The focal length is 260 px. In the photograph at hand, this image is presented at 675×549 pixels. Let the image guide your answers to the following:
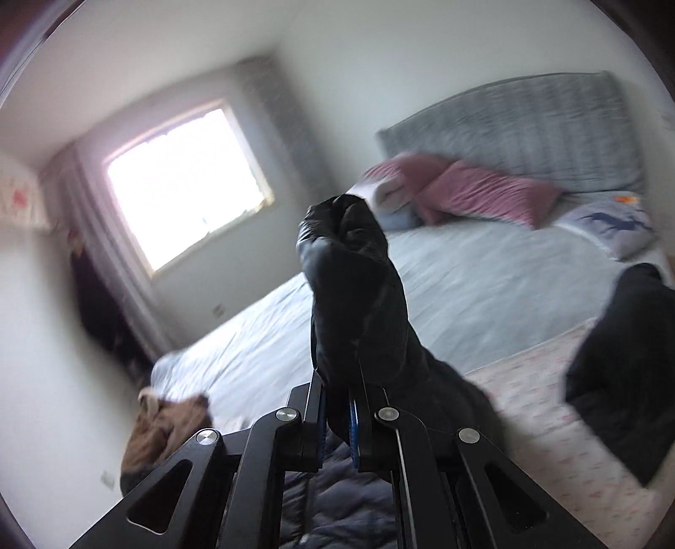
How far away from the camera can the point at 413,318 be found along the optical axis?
693 millimetres

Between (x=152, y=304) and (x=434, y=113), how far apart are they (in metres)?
2.547

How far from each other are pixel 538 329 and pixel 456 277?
1.189 feet

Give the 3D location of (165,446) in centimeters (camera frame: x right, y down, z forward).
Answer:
(-47.4, 41.5, 50.2)

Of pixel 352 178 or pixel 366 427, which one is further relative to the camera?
pixel 352 178

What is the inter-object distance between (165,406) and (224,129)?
261.3cm

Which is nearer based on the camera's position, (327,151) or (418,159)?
(418,159)

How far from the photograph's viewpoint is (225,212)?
2.322m

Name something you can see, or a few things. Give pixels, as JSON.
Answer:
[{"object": "bright window", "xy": [185, 186]}]

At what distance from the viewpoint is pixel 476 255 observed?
82.8 centimetres

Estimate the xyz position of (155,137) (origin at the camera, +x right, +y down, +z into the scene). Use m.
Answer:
(-1.793, -1.538, 1.722)

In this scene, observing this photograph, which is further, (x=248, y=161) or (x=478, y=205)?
(x=248, y=161)

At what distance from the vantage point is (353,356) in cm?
10.3

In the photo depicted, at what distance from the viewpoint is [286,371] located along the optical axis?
0.723 metres

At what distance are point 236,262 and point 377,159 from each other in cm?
157.7

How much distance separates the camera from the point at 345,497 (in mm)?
299

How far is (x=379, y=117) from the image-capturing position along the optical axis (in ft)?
5.458

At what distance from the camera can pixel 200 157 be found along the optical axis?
81.57 inches
